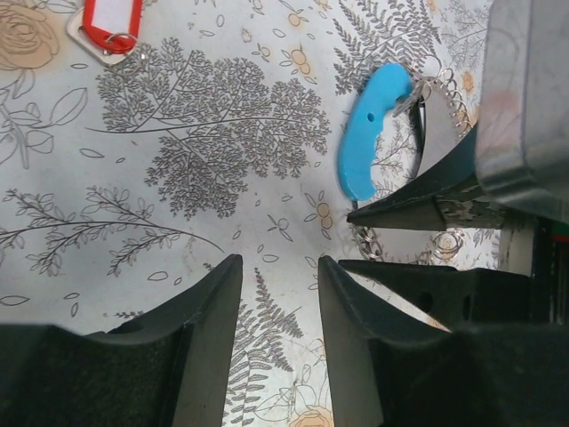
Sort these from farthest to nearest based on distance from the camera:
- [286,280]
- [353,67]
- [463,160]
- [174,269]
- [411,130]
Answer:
[411,130], [353,67], [286,280], [174,269], [463,160]

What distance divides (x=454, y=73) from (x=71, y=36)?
0.311 m

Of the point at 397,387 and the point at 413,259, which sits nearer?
the point at 397,387

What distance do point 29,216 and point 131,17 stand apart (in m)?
0.097

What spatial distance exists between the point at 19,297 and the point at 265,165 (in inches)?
4.85

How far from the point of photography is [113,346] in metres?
0.042

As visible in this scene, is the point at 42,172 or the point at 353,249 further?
the point at 353,249

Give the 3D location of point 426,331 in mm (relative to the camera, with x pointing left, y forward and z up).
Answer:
(-29, 71, -23)

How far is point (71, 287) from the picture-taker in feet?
0.442

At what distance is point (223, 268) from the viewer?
124mm

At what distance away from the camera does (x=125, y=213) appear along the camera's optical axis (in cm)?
14.8

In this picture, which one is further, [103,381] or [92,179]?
[92,179]

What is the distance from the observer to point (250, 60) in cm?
19.2

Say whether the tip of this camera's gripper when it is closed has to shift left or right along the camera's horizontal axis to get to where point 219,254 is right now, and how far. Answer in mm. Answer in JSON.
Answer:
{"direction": "left", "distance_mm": 30}

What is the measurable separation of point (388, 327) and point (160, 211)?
0.118 m

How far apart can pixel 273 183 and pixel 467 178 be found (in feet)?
0.332

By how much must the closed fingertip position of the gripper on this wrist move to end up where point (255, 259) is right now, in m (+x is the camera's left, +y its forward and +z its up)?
(0.013, 0.033, -0.003)

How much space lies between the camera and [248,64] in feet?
0.628

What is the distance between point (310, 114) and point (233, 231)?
0.091 m

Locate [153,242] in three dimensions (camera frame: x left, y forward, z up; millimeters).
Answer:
(59, 154, -11)

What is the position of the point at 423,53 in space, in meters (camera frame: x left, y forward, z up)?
(-0.117, 0.293, 0.140)

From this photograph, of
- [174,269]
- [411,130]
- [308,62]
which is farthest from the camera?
[411,130]

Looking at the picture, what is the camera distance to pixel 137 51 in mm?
157

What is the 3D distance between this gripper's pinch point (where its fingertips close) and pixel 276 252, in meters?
0.041

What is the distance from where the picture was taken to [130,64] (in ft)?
0.509

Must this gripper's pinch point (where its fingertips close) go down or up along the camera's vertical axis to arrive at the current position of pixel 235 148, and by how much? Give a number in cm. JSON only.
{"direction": "up", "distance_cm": 5.5}

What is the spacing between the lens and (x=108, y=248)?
0.143 m
